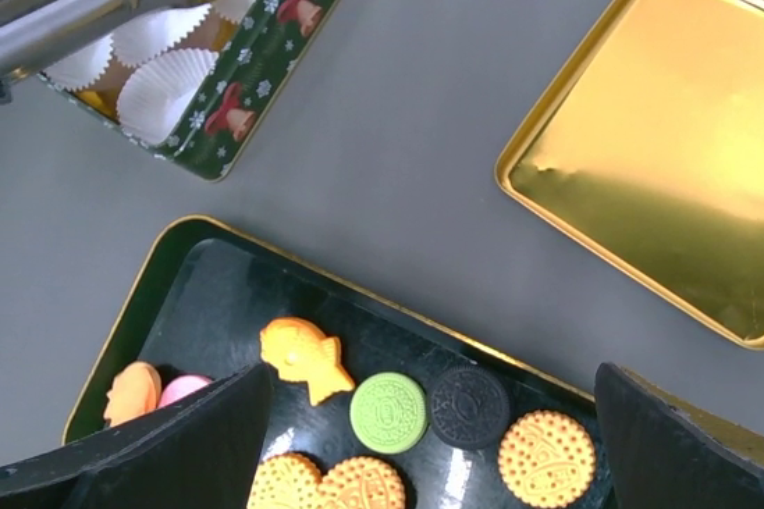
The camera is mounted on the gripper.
> To close the sideways distance to the white paper cup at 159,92, should the arm shift right or left as seen by the wrist camera?
left
> Which way should a wrist camera swing, right or left, to re-center its view from the green cookie at 387,415 to the white paper cup?
left
> Suppose the orange cookie at 546,458 gets carried past the green cookie at 387,415 to its far side. Would it go right or left across the image?
left
> Suppose the orange cookie at 546,458 moved straight down the image without any sideways drift. Would it end up in the right half of the frame?
yes
